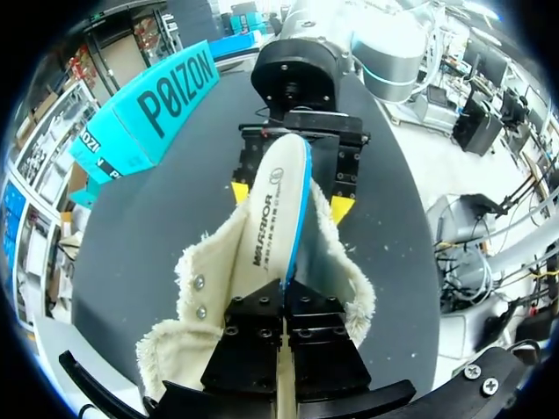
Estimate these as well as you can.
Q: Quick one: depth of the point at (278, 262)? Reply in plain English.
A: Approximately 11.2 cm.
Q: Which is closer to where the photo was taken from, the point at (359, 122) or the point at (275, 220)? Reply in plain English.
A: The closer one is the point at (275, 220).
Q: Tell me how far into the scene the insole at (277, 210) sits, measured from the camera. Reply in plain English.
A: The depth is 11.9 cm.
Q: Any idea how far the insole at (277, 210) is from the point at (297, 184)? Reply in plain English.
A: Roughly 2.1 cm in a straight line.
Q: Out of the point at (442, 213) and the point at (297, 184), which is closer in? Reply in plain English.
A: The point at (297, 184) is closer to the camera.
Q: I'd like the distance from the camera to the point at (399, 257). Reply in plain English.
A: It's 15.9 cm away.
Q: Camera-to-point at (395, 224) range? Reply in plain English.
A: Close to 17.8 cm.
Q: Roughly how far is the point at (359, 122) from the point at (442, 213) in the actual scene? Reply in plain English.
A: I get 86.7 cm.
